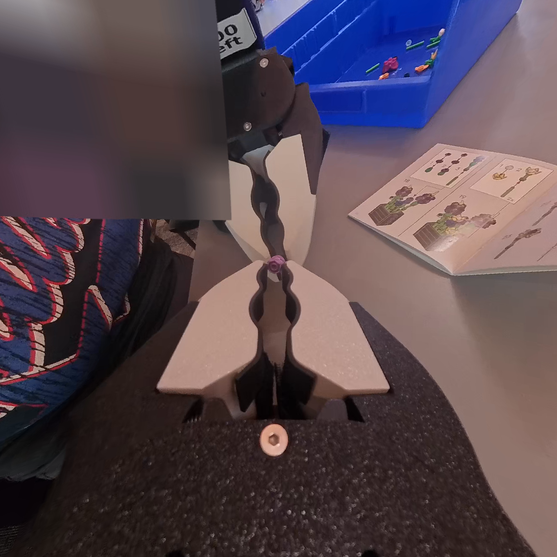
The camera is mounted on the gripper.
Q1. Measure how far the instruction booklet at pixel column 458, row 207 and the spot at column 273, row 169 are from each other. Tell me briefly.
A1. About 0.148 metres apart.

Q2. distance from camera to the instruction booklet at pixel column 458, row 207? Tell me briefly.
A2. Roughly 0.183 metres.

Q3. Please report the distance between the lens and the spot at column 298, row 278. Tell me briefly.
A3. About 0.110 metres from the camera.

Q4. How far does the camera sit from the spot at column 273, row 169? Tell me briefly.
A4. Roughly 0.154 metres.

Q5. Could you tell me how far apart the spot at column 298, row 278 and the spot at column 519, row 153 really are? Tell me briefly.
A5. 0.237 metres or so.

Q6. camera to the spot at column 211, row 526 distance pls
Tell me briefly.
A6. Depth: 0.039 metres.

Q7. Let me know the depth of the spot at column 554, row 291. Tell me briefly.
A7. The spot at column 554, row 291 sits about 0.138 metres away.

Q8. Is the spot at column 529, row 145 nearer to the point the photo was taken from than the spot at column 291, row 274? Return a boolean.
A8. false

